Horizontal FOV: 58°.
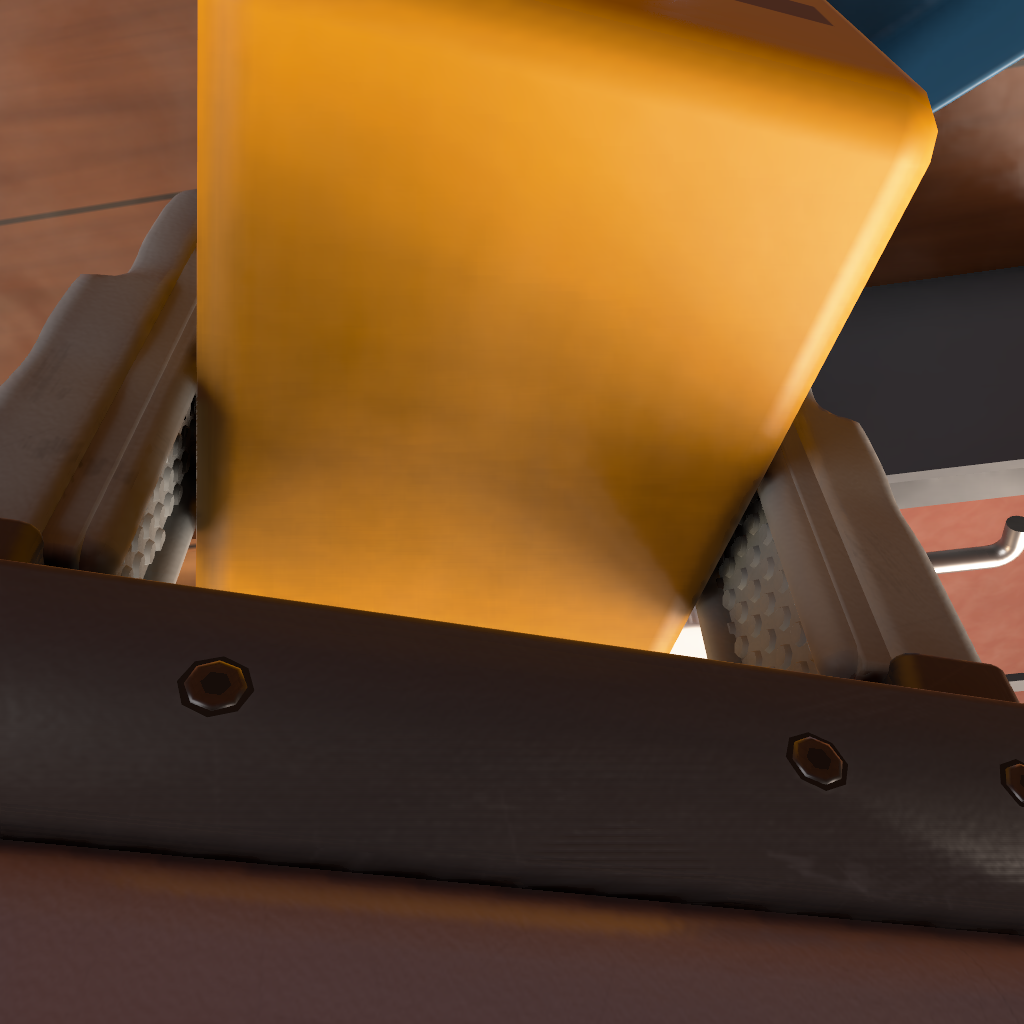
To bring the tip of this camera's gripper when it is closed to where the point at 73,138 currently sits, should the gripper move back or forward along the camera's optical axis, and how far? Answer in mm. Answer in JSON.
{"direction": "forward", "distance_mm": 224}

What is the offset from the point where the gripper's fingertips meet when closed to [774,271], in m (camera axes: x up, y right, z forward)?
(-0.006, 0.032, -0.058)

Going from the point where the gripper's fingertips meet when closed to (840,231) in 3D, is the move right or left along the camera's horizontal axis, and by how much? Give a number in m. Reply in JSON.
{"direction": "right", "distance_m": 0.038}

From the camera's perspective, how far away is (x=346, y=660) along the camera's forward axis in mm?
65

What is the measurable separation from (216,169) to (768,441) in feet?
0.217

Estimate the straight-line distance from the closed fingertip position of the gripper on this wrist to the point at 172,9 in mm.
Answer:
277

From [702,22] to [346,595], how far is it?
79 mm

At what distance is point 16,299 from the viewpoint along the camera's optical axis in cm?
42.3

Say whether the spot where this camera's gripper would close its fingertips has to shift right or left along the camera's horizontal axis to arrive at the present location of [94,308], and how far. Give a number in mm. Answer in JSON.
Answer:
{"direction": "left", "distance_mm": 42}

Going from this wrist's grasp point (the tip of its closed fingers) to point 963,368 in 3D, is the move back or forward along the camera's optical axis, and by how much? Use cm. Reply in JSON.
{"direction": "forward", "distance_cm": 21.8}

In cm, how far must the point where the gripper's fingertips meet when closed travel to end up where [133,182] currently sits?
30.2

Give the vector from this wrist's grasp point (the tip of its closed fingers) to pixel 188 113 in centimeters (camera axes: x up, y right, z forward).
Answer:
(13.0, -12.4, 21.8)

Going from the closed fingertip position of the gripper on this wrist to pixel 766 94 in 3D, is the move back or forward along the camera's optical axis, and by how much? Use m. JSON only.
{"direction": "back", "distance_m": 0.069}

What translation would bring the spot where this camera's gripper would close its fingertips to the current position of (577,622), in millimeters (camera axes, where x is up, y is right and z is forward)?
(-45, 15, -23)

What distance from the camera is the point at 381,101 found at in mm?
81

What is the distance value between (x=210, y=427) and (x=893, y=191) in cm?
7.6

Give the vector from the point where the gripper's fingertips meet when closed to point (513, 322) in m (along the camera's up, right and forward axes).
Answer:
(-0.010, 0.006, -0.055)

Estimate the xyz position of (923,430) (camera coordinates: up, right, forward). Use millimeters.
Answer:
(31, 154, 344)

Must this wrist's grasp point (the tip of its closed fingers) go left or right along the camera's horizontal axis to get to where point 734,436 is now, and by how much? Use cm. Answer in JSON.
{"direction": "right", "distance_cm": 3.1}

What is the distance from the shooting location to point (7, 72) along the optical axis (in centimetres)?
35.7
